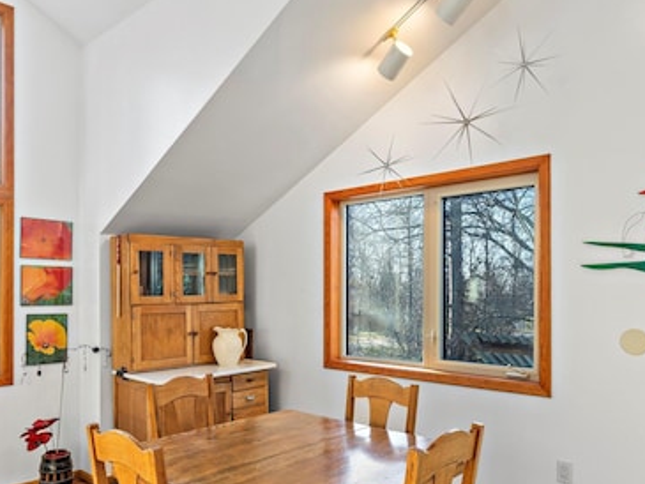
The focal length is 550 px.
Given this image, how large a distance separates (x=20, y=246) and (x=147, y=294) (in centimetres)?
94

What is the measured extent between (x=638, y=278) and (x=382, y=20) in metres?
1.85

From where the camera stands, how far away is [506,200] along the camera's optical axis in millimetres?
3264

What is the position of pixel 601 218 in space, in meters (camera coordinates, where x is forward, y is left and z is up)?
(2.79, -1.37, 0.11)

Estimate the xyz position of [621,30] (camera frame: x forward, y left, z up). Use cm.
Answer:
(279, -143, 101)

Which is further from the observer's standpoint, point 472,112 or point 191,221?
point 191,221

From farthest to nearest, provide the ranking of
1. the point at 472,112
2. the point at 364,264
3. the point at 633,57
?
1. the point at 364,264
2. the point at 472,112
3. the point at 633,57

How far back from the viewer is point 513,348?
10.4 feet

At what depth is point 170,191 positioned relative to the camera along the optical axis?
3.63m

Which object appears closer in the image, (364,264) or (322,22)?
(322,22)

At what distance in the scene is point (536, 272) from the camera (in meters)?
3.02

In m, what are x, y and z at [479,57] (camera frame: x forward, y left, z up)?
(3.25, -0.89, 1.04)

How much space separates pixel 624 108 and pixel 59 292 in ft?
12.0

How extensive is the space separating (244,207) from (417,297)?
145 cm

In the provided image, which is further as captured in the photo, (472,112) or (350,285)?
(350,285)

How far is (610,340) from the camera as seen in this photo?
2.72 meters

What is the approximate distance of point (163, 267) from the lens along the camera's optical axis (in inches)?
152

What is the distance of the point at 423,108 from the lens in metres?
3.49

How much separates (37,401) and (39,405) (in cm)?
3

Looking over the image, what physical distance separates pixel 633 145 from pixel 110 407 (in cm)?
355

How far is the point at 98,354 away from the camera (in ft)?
12.7

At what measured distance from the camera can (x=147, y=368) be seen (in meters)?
3.70

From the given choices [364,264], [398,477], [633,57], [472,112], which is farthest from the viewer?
[364,264]
